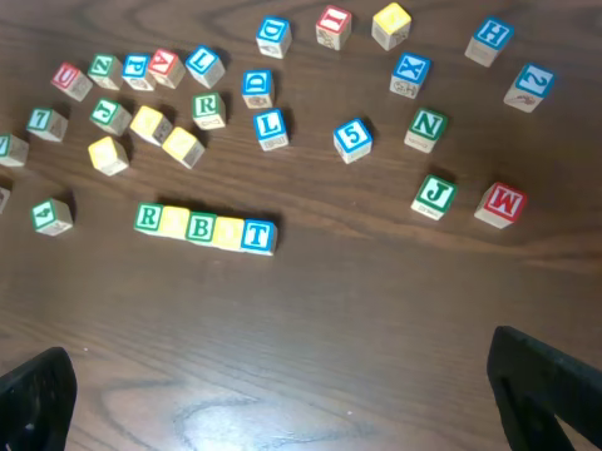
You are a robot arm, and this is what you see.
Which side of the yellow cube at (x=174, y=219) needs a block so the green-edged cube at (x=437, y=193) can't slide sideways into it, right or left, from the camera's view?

right

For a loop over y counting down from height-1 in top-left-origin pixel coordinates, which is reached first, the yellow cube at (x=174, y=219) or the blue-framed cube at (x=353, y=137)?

the yellow cube

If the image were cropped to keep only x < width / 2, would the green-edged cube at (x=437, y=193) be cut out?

yes

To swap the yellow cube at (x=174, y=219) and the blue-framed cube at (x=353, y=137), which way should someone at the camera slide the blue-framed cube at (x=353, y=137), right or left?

left

